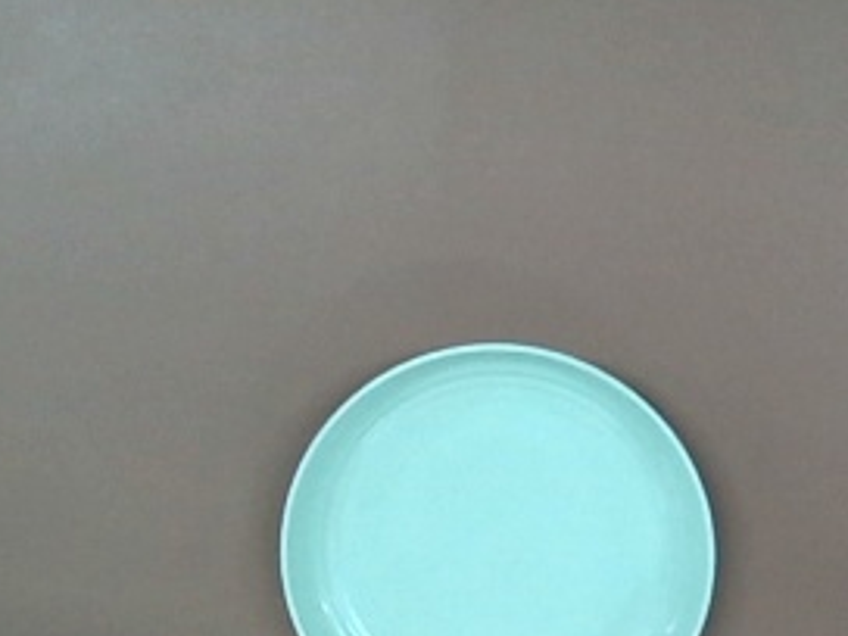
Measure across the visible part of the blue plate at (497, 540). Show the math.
Actual size ≈ 19.8 cm
Edges: (282, 553), (712, 553)
Size in the image = 712 − 282 = 430 px
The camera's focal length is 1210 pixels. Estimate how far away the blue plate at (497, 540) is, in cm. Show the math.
Distance = focal length × actual size ÷ size in the image = 1210 × 19.8 ÷ 430 = 55.7 cm
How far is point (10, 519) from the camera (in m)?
0.577
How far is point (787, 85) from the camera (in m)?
0.538
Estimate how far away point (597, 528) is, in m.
0.570
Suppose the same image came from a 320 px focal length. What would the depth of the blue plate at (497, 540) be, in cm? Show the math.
Distance = focal length × actual size ÷ size in the image = 320 × 19.8 ÷ 430 = 14.7 cm
